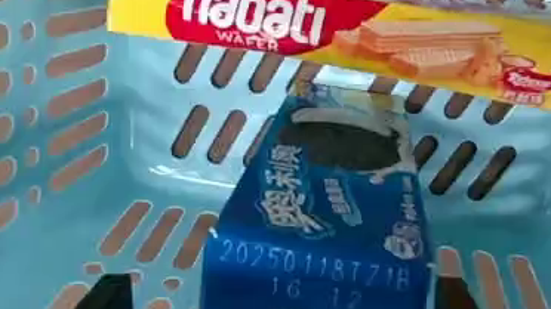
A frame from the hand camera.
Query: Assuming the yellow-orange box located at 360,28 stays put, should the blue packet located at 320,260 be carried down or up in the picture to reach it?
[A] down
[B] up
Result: [B]
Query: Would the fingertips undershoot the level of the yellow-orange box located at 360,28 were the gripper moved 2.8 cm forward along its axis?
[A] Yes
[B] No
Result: [A]
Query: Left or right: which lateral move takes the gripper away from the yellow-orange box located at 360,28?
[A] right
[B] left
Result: [B]
